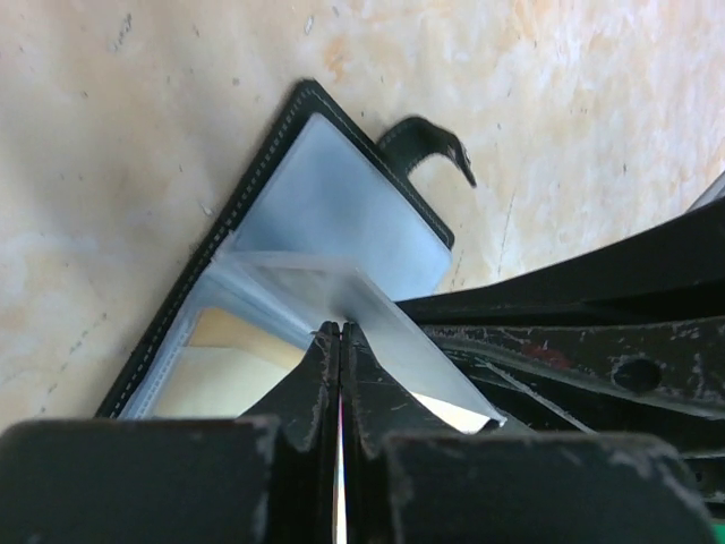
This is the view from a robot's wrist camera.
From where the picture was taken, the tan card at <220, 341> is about sixteen centimetres away.
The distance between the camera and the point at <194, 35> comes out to fourteen centimetres.
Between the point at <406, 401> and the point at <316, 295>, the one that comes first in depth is the point at <406, 401>.
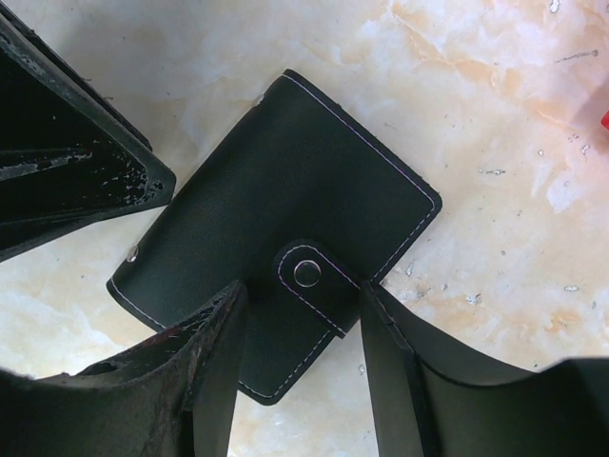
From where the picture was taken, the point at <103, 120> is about eleven centimetres away.
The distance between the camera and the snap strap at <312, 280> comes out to fifteen centimetres.
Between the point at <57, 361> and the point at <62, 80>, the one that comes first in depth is the point at <62, 80>.
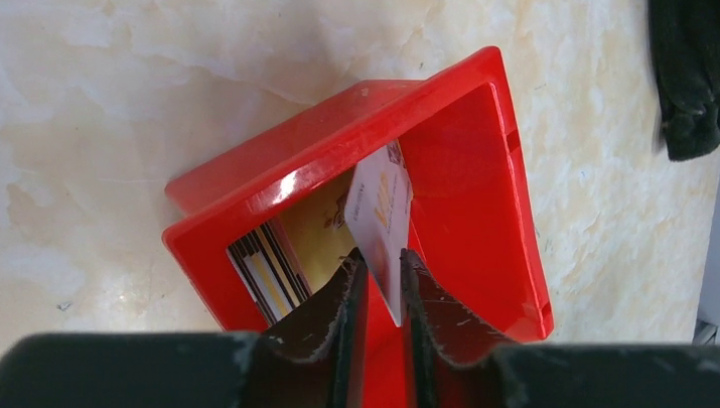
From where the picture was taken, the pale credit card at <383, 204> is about fifteen centimetres away.
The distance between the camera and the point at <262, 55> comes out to eighteen centimetres.
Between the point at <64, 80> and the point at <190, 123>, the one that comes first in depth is the point at <64, 80>.
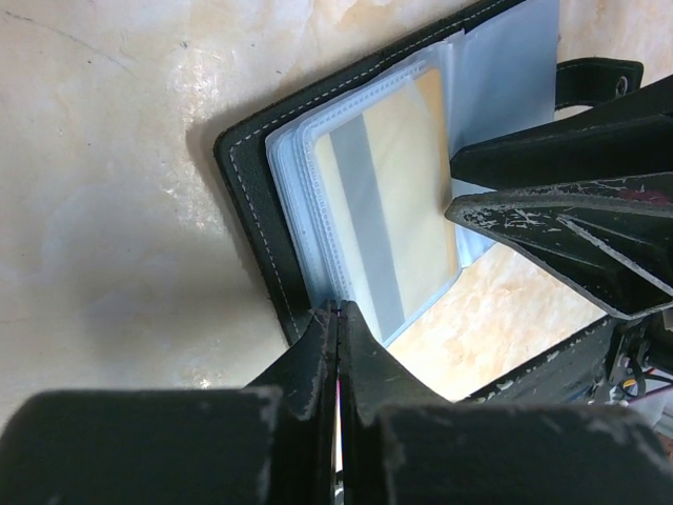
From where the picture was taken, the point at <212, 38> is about eleven centimetres away.
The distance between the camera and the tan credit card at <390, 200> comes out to fourteen centimetres.
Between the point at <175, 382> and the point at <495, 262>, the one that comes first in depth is the point at <175, 382>.
